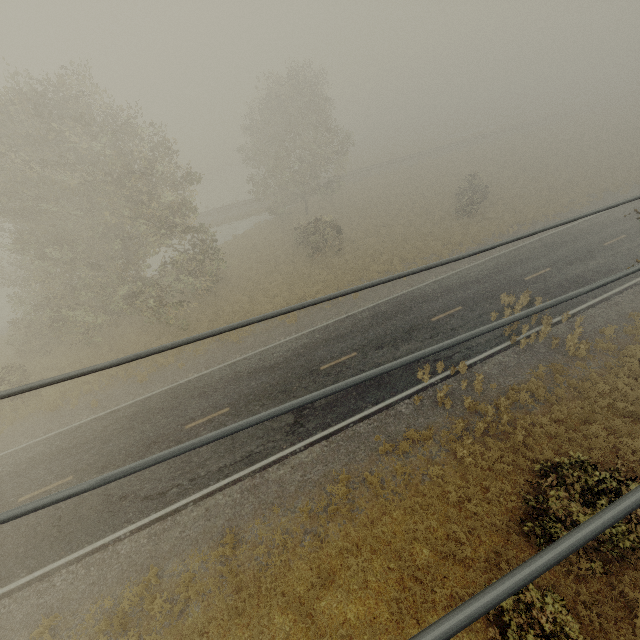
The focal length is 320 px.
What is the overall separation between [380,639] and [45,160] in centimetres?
2218

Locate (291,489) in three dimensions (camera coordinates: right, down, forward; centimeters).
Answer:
(-115, 685, 1293)

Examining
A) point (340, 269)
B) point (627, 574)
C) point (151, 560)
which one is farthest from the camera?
point (340, 269)

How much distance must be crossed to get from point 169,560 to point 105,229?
59.3 ft

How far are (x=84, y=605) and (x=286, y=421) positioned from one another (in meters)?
9.20

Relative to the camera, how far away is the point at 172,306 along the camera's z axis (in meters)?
20.6

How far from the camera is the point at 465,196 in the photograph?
29.4 meters

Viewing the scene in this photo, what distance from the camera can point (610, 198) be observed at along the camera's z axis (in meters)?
28.9

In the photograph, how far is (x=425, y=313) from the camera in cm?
1984

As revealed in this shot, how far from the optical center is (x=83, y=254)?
803 inches

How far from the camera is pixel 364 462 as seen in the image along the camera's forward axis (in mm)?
13328

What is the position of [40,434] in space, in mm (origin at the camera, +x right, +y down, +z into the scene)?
(-15203, 6228, 17406)

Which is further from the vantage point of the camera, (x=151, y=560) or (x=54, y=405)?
(x=54, y=405)

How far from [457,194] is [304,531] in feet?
109

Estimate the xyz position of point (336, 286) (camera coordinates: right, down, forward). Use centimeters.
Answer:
(125, -253, 2420)

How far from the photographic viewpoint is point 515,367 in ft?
52.2

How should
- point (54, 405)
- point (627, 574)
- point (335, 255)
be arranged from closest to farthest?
1. point (627, 574)
2. point (54, 405)
3. point (335, 255)

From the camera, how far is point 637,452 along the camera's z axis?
39.1 ft

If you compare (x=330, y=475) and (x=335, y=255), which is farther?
(x=335, y=255)

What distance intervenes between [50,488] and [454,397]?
18.9m

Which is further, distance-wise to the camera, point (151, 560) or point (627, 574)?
point (151, 560)

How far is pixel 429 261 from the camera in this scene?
2520 centimetres
